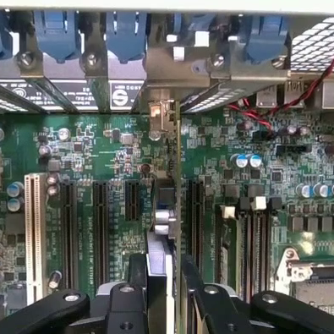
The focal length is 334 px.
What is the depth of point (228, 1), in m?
0.065
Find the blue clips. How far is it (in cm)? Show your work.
Position in the image: (126, 32)
Opposite edges: (105, 36), (145, 37)
Apparent size = √((145 − 105)² + (37 − 36)²) = 40 px
Actual size ≈ 1.1 cm
Distance from the camera = focal length × actual size ÷ apparent size = 334 × 1.1 ÷ 40 = 9.2 cm
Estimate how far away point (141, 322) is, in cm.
9.1
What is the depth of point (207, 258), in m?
0.222
